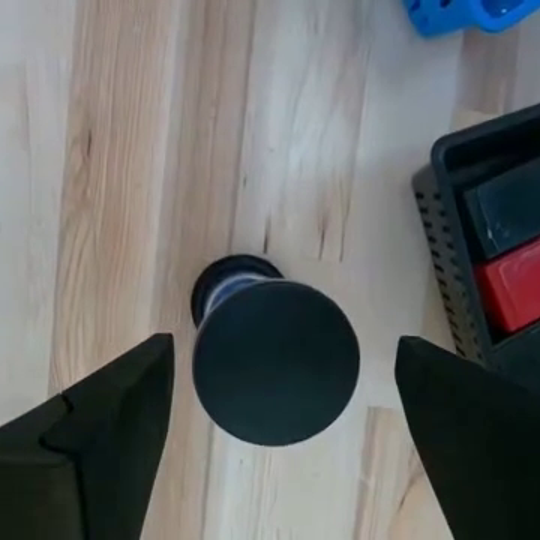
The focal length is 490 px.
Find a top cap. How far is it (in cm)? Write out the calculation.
Pixel: (276, 365)
Opposite edges: (194, 363), (359, 363)
Span in the image = 359 - 194 = 165 px
True span ≈ 4.5 cm
Distance from the camera = focal length · true span / span in the image = 490 · 4.5 / 165 = 13.4 cm
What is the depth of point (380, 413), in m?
0.245
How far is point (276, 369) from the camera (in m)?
0.132
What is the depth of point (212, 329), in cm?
12.9
